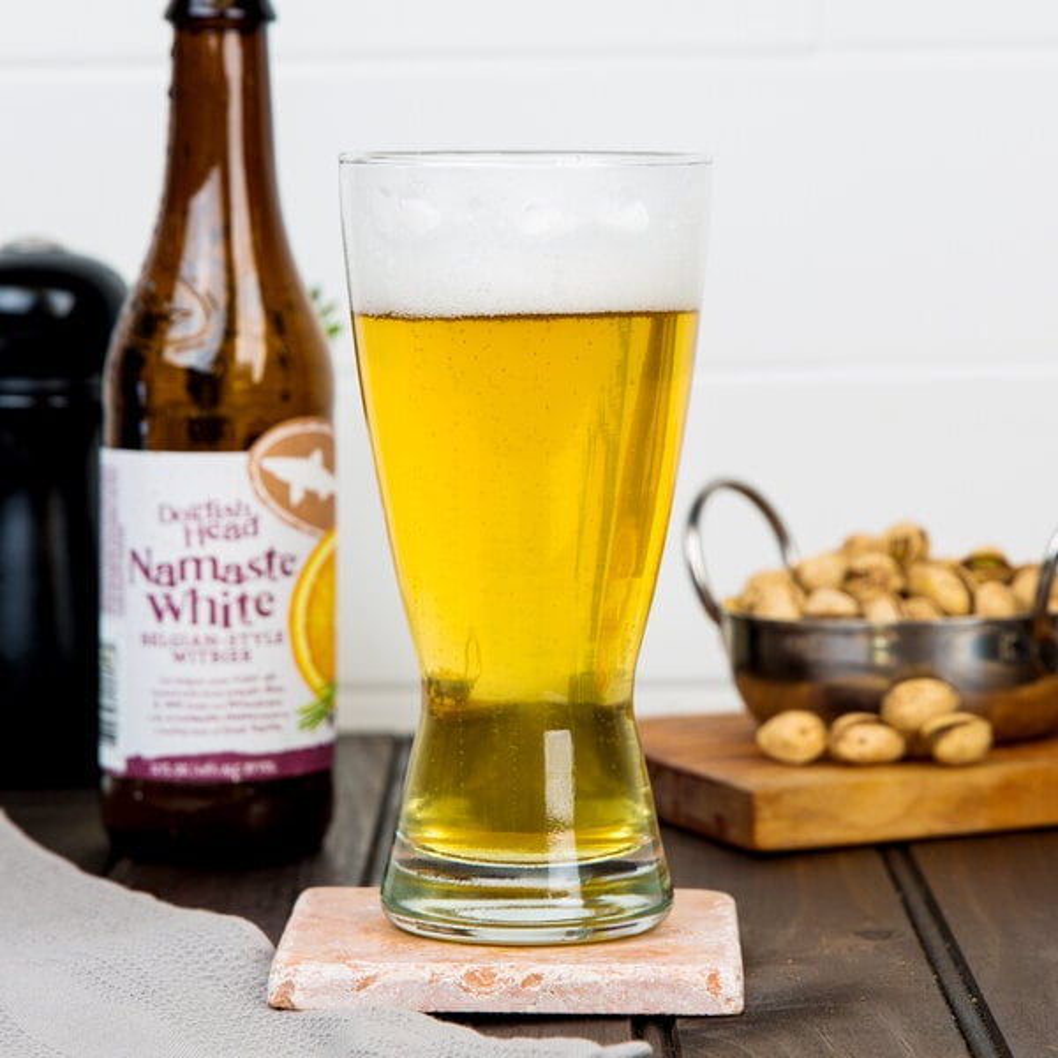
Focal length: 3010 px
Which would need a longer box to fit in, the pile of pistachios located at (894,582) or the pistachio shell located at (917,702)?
pile of pistachios
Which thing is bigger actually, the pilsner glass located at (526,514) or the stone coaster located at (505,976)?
pilsner glass
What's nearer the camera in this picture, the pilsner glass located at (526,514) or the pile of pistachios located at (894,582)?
pilsner glass
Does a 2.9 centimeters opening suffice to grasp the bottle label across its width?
No.
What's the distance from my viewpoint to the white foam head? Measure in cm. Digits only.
65.3
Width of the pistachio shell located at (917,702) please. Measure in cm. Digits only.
1.4
